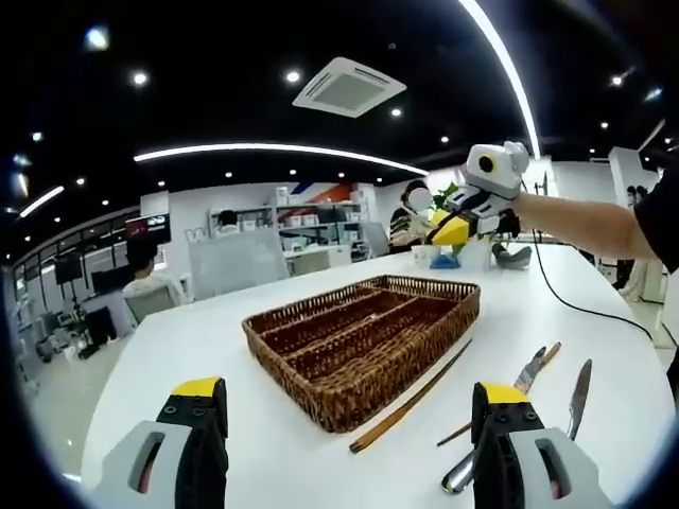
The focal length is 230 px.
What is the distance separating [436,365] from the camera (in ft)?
0.80

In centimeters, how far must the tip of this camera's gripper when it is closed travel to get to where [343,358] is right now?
14.7

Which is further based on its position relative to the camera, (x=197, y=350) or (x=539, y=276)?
(x=539, y=276)

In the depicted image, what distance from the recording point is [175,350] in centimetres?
31.7

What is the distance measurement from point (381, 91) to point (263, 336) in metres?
2.58

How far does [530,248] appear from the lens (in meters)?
0.60

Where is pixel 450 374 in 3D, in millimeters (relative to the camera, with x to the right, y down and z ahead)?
(112, 113, 219)

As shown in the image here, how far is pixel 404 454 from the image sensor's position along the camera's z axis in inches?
4.98

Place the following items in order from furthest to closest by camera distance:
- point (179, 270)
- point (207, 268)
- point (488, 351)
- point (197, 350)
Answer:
point (179, 270)
point (207, 268)
point (197, 350)
point (488, 351)

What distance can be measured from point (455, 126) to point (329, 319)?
4.08 metres

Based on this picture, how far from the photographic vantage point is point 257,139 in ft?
9.27

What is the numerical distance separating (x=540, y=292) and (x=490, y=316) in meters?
0.22

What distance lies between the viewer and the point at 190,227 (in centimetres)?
353.0

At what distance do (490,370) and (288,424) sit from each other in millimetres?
225

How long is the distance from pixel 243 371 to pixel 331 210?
3967mm

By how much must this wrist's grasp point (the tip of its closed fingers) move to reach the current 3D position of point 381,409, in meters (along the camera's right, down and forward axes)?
(0.030, 0.076, 0.059)

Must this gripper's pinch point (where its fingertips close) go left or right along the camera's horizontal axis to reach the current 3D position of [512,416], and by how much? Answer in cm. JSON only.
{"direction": "right", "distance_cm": 6.6}

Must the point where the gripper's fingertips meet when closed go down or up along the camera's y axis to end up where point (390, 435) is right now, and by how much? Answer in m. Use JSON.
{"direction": "down", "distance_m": 0.083}

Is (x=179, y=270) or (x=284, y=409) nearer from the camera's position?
(x=284, y=409)

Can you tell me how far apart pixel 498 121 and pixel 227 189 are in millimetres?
5368

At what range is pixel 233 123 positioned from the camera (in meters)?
2.23

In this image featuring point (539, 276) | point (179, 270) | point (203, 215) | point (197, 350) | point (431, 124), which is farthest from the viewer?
point (203, 215)

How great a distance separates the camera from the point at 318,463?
0.406 feet

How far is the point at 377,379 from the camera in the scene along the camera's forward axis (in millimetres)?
176

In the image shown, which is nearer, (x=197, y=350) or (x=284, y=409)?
(x=284, y=409)

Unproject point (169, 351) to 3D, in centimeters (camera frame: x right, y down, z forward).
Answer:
(-35.5, 14.7, 30.8)

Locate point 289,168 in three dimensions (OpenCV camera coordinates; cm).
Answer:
(-139.8, -239.8, 443.8)
